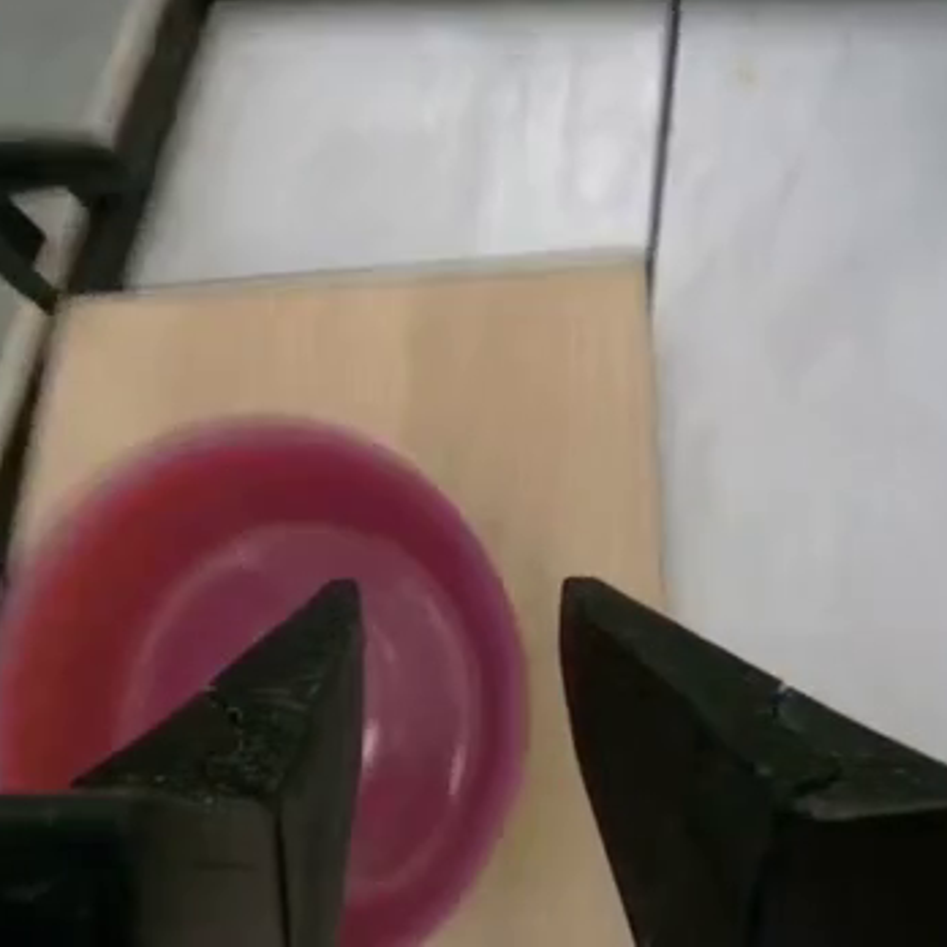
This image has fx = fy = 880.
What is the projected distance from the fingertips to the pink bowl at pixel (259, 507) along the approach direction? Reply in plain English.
Around 11.0 cm forward.
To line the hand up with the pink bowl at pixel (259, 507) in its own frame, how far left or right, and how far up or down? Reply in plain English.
Go 4.1 cm to the left and 3.1 cm down.
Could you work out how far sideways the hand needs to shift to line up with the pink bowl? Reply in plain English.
My estimate is 4.1 cm to the left.
